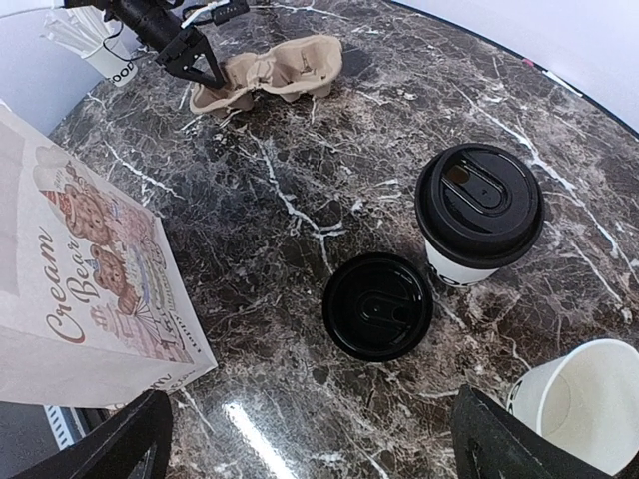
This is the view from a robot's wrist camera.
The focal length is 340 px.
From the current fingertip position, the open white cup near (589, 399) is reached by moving 23 cm right, 12 cm down and 6 cm forward.
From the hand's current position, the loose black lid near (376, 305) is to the right.
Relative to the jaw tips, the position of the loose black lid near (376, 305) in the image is higher.
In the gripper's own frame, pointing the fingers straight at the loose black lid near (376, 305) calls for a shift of 6 cm right and 8 cm down.
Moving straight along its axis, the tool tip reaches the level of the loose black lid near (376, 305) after 17 cm.
